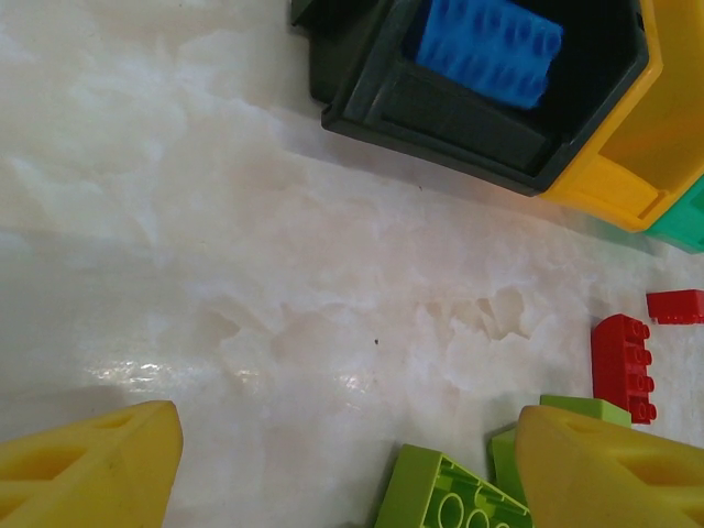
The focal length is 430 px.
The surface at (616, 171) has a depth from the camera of 0.22 meters.
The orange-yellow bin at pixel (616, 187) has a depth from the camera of 0.23 meters.
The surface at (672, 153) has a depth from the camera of 0.26 meters.
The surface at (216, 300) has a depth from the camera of 0.13 meters.
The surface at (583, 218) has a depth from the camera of 0.29 meters.
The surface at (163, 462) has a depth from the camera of 0.09 meters.
